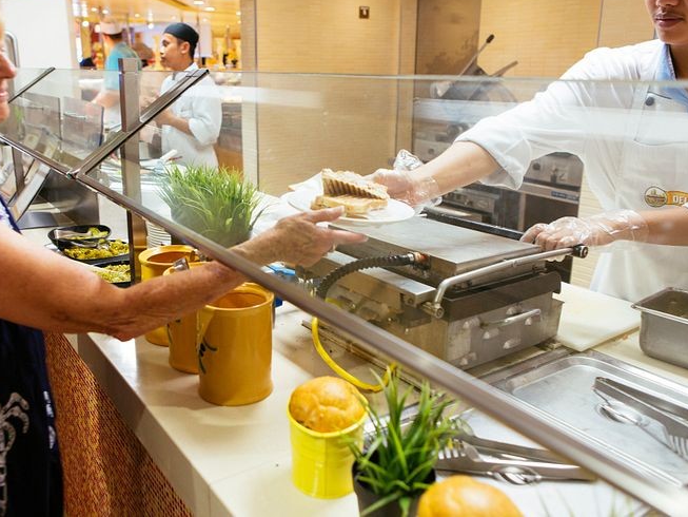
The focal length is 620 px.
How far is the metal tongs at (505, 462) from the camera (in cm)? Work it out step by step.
Endpoints: (438, 456), (594, 480)
Physical span ~ 23.8 cm
Apparent span = sqrt((594 - 438)**2 + (480 - 456)**2) = 158 px
Depth = focal length * physical span / apparent span = 620 * 23.8 / 158 = 93.4 cm
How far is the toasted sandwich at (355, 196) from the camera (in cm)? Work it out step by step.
Endpoints: (321, 182), (389, 197)
Physical span ~ 14.2 cm
Apparent span = sqrt((389 - 321)**2 + (197 - 182)**2) = 70 px
Depth = focal length * physical span / apparent span = 620 * 14.2 / 70 = 125.8 cm
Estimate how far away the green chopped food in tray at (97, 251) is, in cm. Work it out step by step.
Endpoints: (59, 251), (128, 247)
Physical span ~ 26.9 cm
Apparent span = sqrt((128 - 59)**2 + (251 - 247)**2) = 69 px
Depth = focal length * physical span / apparent span = 620 * 26.9 / 69 = 241.7 cm
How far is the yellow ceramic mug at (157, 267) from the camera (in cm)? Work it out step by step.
Endpoints: (182, 244), (147, 341)
Physical span ~ 26.7 cm
Apparent span = sqrt((182 - 147)**2 + (341 - 244)**2) = 103 px
Depth = focal length * physical span / apparent span = 620 * 26.7 / 103 = 160.7 cm
